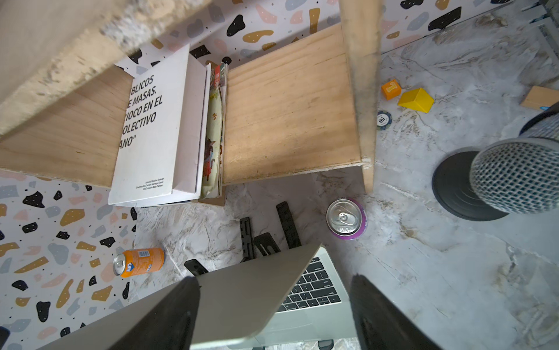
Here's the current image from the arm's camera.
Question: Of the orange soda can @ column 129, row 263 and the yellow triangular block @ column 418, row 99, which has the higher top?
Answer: orange soda can

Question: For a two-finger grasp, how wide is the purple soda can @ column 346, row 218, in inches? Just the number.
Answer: 2.4

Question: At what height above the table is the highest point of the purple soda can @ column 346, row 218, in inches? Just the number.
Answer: 4.6

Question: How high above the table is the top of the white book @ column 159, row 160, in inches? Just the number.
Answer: 11.5

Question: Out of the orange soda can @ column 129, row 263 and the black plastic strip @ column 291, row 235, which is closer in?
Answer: black plastic strip

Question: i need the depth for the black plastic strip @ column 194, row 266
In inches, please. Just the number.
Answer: 14.0

